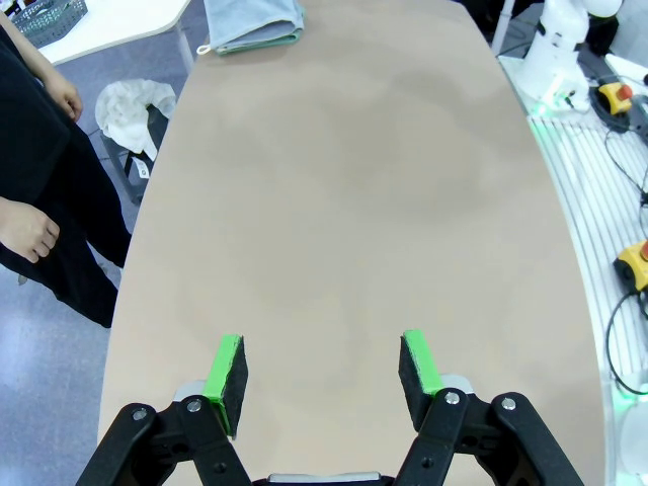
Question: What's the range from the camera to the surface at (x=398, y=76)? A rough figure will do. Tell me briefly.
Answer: Somewhere near 58 cm.

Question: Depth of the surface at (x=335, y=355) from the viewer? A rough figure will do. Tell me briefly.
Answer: 37 cm, roughly.

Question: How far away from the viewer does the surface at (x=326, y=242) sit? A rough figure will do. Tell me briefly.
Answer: Its depth is about 44 cm.

